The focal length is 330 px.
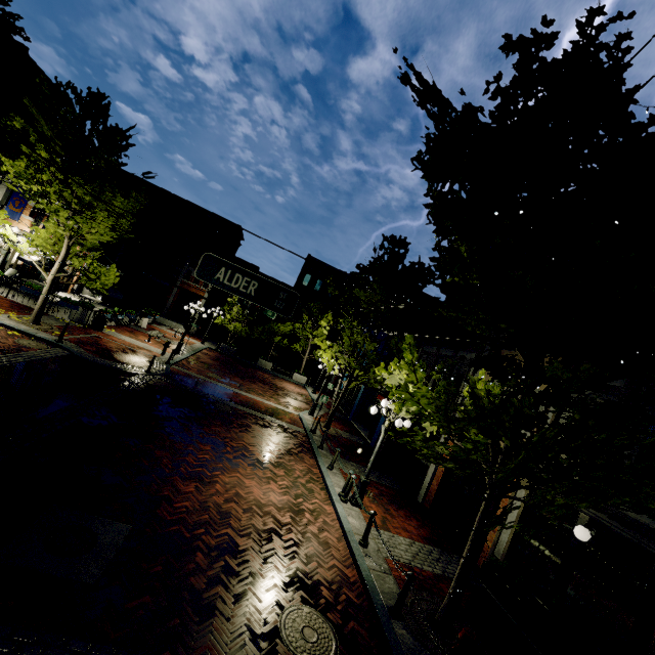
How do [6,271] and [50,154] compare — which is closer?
[50,154]

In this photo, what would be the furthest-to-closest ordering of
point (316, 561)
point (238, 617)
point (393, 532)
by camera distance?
point (393, 532) > point (316, 561) > point (238, 617)

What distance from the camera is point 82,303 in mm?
18219

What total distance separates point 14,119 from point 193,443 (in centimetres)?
1332

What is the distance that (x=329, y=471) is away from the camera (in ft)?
40.1

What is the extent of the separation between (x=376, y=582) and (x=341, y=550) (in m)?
1.14

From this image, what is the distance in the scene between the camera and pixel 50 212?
12.7 metres

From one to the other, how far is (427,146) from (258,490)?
9.35 meters

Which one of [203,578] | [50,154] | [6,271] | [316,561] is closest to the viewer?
[203,578]

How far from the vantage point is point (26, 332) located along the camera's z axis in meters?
13.2

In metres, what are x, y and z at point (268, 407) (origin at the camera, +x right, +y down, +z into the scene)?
(-3.25, 4.44, 18.11)

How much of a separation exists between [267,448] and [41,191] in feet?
42.0

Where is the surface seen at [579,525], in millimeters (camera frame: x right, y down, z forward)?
(5835, 4580, 7574)

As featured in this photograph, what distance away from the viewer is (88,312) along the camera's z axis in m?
18.0

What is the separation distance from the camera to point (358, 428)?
864 inches

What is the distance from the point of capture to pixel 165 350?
18.9 m

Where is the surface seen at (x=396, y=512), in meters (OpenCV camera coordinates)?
(2.36, 6.32, 11.21)

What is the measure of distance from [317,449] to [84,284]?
12.4 meters

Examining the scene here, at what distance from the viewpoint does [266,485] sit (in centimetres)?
948

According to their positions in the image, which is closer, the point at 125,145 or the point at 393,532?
the point at 393,532

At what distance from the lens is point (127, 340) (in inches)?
752

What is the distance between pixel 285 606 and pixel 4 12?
12197 millimetres
